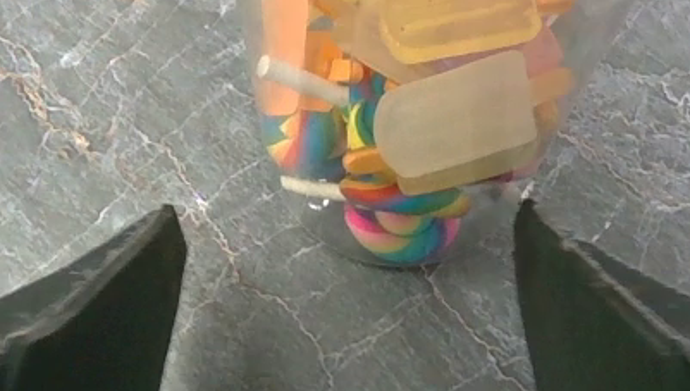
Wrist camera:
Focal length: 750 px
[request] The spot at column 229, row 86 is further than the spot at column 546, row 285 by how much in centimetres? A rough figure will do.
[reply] 6 cm.
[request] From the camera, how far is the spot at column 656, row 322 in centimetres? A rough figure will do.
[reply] 9 cm.
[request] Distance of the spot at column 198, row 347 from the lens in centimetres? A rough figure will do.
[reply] 16 cm.
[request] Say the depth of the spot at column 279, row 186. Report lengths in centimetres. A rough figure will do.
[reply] 18 cm.
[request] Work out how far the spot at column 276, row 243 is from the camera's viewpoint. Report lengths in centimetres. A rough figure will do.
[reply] 17 cm.
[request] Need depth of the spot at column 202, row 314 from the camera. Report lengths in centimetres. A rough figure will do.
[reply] 17 cm.
